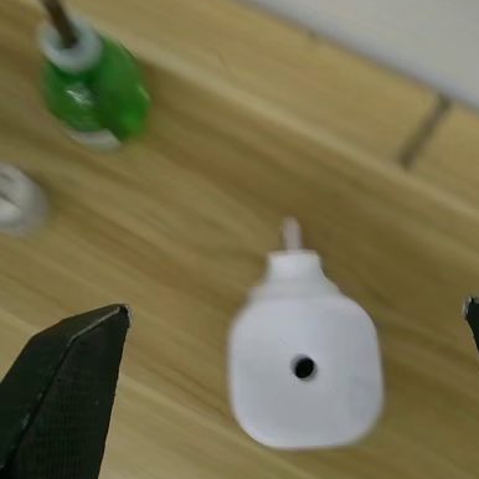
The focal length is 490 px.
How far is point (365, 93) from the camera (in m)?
0.25
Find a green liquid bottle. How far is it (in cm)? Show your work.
Position in the image: (93, 87)
Opposite edges: (44, 25), (132, 134)
Span in pixels = √((132 − 44)² + (134 − 25)²) = 140 px
Actual span ≈ 5.6 cm
Depth = focal length × actual span / span in pixels = 490 × 5.6 / 140 = 19.6 cm
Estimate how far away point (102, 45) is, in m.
0.19
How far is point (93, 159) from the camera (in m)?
0.23
